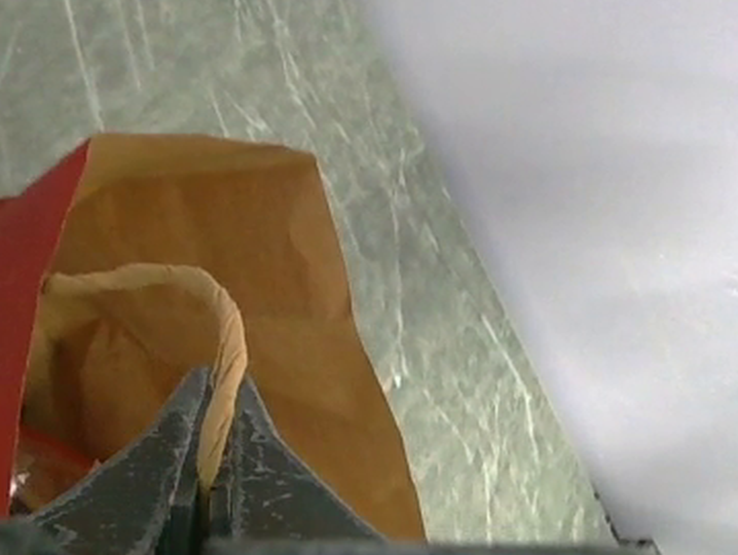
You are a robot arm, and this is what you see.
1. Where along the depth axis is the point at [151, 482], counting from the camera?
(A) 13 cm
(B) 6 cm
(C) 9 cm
(C)
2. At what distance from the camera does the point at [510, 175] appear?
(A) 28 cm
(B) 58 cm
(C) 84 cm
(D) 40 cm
(C)
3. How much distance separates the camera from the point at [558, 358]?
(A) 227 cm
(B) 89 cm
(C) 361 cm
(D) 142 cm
(B)
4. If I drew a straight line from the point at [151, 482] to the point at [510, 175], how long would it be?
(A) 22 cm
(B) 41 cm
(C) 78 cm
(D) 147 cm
(C)
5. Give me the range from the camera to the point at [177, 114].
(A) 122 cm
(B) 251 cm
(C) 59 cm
(C)
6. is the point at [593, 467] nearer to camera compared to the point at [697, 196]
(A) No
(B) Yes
(A)
